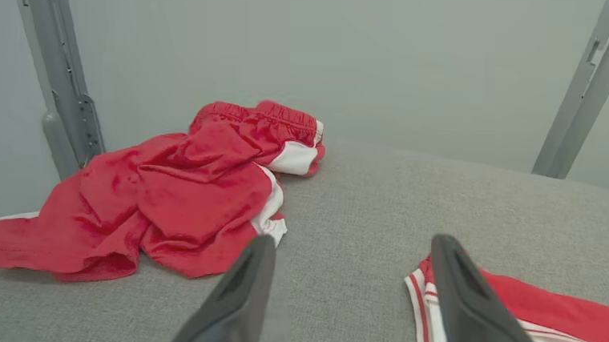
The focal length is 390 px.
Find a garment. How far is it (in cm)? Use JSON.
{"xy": [179, 196], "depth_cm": 30.5}
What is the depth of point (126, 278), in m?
0.273
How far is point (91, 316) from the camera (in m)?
0.247
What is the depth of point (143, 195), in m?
0.297
